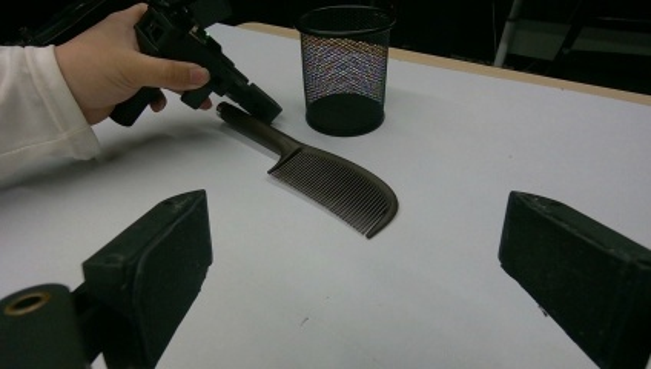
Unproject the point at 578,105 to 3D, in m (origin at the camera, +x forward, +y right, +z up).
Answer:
(0.353, 0.270, 0.084)

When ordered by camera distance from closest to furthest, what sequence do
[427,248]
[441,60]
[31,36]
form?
[427,248] → [31,36] → [441,60]

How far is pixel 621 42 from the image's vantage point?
1.221 m

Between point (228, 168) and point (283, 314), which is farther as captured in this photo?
point (228, 168)

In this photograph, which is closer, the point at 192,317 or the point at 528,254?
the point at 528,254

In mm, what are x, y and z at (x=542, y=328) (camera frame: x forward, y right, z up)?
(178, 117, -77)

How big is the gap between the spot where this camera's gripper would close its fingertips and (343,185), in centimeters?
15.2

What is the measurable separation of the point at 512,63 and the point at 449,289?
5.813 ft

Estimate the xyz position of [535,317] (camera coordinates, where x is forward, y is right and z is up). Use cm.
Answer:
(18.2, 11.6, -7.3)

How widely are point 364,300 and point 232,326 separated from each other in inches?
2.99

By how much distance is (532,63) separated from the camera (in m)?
1.582

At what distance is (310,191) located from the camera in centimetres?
26.3

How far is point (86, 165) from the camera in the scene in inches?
12.04

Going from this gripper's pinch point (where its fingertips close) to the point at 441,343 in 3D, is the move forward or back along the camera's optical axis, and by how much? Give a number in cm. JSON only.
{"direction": "forward", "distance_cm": 6.1}

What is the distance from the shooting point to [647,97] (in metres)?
0.404

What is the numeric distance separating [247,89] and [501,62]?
5.135ft

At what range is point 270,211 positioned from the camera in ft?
0.827

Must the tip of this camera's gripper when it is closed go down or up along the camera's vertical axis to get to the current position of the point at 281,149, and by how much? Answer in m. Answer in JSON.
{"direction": "up", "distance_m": 0.037}

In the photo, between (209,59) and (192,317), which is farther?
(209,59)

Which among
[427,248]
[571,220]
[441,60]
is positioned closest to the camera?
[571,220]

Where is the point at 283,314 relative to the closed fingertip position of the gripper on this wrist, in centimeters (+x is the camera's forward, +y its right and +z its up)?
(7.8, -3.3, -6.8)

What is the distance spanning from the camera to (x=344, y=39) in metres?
0.263

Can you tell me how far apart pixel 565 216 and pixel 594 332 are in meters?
0.024

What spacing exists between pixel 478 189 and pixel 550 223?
7.82 inches

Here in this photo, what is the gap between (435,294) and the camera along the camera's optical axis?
0.641 ft

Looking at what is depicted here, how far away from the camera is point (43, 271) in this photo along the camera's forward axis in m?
0.218

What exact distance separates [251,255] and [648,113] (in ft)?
1.345
